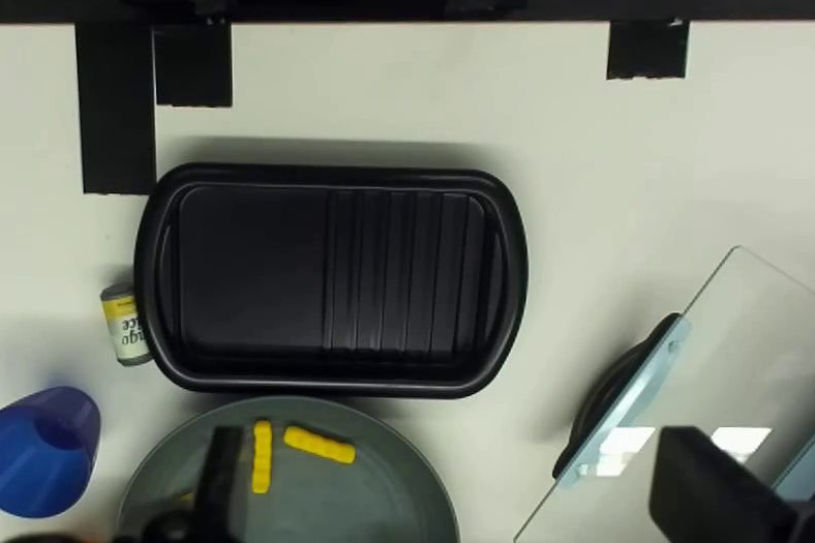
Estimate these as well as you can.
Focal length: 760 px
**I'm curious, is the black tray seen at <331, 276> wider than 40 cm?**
No.

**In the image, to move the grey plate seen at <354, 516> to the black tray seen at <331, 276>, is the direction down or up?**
Up.

